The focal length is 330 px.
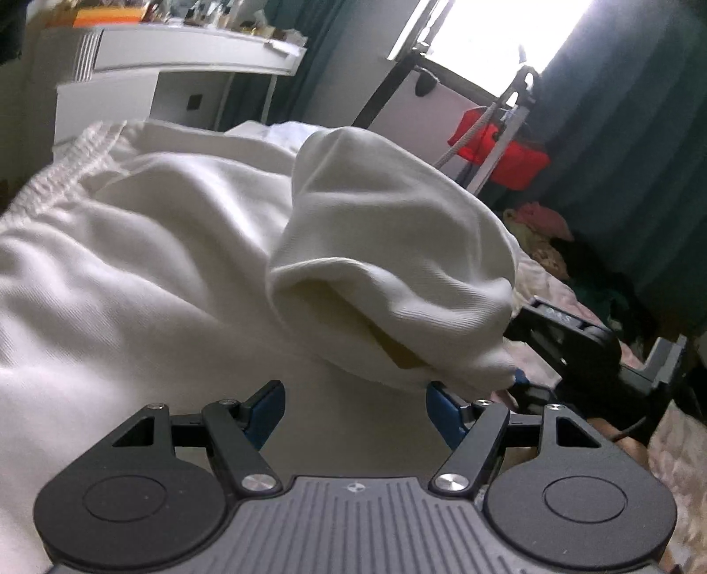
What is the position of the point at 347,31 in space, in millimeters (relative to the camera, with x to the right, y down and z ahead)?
(-60, -1447, 1297)

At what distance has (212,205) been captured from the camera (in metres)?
0.213

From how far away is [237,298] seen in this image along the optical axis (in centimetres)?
19.6

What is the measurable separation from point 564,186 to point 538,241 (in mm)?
382

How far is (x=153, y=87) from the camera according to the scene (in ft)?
2.388

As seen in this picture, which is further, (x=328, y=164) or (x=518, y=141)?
(x=518, y=141)

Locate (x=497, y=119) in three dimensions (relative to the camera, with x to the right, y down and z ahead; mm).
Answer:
(469, -626, 916)

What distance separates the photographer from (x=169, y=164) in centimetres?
22.6

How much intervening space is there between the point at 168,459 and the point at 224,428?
21 millimetres

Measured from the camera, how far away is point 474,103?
4.291 feet

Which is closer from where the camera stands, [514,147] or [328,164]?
[328,164]

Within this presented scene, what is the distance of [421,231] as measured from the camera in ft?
0.551

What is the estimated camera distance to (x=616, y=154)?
3.310 ft

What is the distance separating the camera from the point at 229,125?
1.615m

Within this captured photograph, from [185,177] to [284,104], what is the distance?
1.663 m

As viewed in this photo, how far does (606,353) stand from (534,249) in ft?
3.524

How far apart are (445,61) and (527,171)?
2.798 ft

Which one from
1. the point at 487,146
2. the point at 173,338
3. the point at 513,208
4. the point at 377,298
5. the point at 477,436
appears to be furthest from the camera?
the point at 513,208

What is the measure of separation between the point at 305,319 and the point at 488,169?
1.024 metres

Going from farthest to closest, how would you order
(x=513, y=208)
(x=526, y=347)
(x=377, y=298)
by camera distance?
(x=513, y=208), (x=526, y=347), (x=377, y=298)

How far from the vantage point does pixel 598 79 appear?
868 mm

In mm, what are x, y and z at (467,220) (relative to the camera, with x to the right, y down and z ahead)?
(64, -49, 182)

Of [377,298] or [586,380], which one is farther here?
[586,380]
